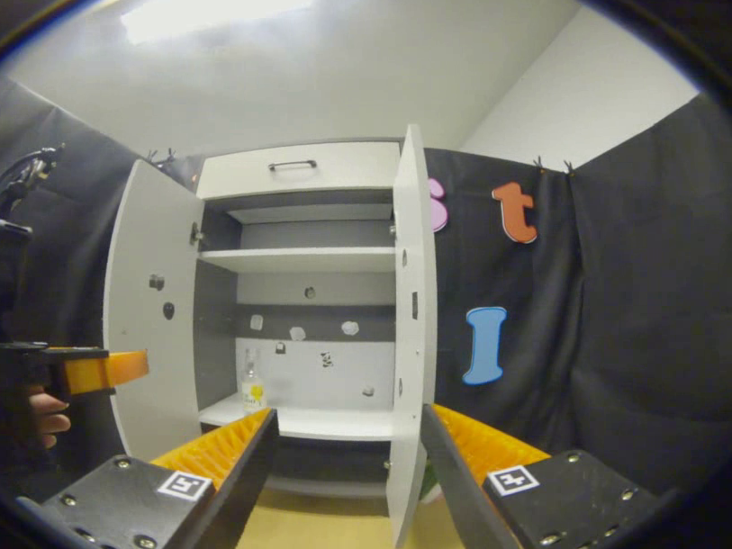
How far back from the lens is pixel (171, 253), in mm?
Depth: 500 millimeters.
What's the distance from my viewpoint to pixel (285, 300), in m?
Around 0.878 meters.
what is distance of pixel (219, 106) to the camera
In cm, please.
180.2 centimeters from the camera.
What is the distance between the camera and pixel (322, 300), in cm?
Looks like 87.8 centimeters.
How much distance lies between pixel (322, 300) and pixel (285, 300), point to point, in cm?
Approximately 11.9 centimeters.
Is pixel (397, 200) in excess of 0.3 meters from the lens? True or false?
true
